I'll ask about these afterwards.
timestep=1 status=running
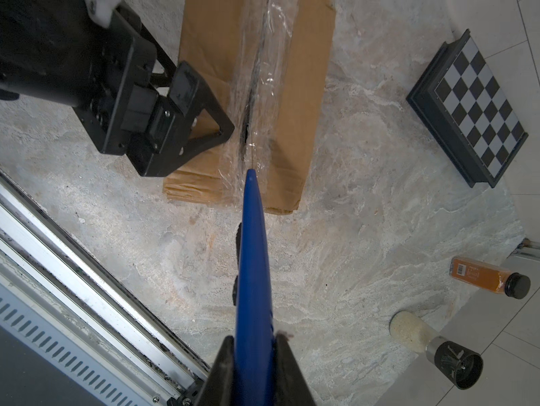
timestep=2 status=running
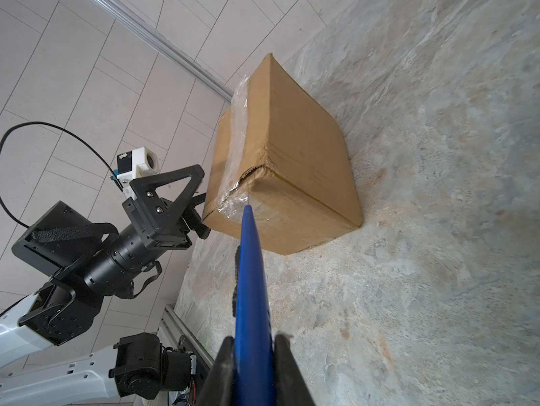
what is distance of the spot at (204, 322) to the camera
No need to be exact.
489mm
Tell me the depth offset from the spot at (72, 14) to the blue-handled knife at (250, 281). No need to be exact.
-527mm
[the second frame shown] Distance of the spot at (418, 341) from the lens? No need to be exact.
205mm
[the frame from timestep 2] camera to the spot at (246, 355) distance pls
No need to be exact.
70mm
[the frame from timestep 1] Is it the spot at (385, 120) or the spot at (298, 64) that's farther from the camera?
The spot at (385, 120)
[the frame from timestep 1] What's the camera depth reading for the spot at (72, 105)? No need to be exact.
130mm
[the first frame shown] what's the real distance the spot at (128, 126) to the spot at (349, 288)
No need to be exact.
446mm
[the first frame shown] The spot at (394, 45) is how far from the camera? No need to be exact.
438mm
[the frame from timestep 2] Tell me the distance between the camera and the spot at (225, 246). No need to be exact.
546mm
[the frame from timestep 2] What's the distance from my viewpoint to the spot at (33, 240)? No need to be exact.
224mm
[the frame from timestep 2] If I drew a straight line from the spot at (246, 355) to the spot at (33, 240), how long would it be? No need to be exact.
296mm
